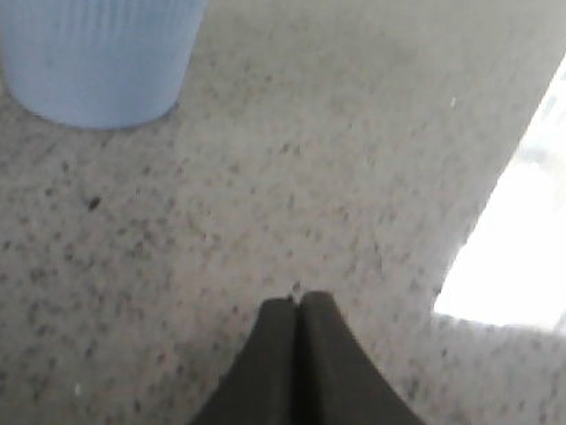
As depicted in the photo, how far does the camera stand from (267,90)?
263 mm

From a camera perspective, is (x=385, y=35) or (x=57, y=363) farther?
(x=385, y=35)

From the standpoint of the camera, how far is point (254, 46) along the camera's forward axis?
29.0 cm

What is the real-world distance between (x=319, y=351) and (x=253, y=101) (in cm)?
17.3

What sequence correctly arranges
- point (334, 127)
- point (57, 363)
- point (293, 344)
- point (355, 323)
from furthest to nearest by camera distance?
point (334, 127), point (355, 323), point (57, 363), point (293, 344)

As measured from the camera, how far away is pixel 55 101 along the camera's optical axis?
8.19 inches

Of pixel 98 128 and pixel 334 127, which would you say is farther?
pixel 334 127

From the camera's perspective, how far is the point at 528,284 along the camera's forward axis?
0.689 ft

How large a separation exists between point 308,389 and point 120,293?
3.54 inches

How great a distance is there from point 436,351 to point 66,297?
0.311 ft

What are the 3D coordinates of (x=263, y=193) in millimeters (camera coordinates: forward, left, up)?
(213, 6, 6)

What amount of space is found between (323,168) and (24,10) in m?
0.105

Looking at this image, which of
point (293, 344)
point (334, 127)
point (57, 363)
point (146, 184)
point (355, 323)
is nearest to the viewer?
point (293, 344)

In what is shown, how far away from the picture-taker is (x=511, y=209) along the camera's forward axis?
0.239 meters

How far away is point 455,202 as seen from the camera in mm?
234

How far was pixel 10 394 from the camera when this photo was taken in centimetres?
14.4

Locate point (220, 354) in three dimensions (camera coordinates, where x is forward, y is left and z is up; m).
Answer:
(0.164, 0.015, -0.033)

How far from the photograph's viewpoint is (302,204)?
0.213m

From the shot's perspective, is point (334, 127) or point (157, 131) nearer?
point (157, 131)

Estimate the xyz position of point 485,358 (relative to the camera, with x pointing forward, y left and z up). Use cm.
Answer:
(18.2, -5.4, -3.9)

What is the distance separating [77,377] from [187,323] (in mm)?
29

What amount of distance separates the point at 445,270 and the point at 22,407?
0.123 metres

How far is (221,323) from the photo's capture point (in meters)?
0.171
